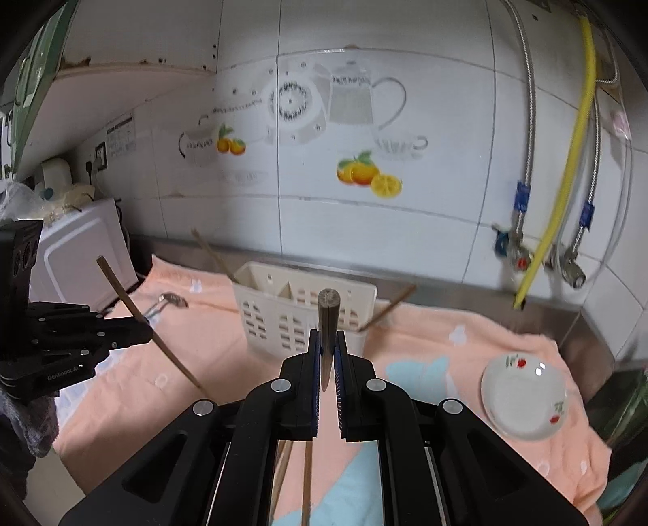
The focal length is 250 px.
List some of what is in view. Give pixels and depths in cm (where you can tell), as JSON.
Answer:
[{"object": "worktop", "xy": [466, 291], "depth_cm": 36.7}, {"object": "small white dish", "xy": [523, 395]}]

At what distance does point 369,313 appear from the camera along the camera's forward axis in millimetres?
333

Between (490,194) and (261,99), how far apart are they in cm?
38.5

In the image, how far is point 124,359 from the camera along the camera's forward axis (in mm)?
338

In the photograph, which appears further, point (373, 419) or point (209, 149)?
point (209, 149)

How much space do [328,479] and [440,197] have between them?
410 millimetres

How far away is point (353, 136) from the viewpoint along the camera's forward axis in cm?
32.1

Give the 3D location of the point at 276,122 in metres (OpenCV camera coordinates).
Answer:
(-0.074, -0.242, 0.337)

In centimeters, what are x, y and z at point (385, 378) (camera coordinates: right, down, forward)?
(9.8, 16.2, 36.0)

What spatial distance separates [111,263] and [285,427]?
2.130 feet

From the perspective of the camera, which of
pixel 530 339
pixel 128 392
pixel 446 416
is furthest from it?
pixel 530 339

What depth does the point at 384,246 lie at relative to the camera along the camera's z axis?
39.6cm

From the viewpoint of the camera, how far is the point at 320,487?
0.214 metres

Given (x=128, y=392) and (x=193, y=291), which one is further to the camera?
(x=193, y=291)

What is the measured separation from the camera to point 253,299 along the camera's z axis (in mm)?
320

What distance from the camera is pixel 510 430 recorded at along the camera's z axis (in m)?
0.229

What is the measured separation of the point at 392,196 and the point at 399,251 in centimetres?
9.3

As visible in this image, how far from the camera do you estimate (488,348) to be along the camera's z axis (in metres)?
0.367
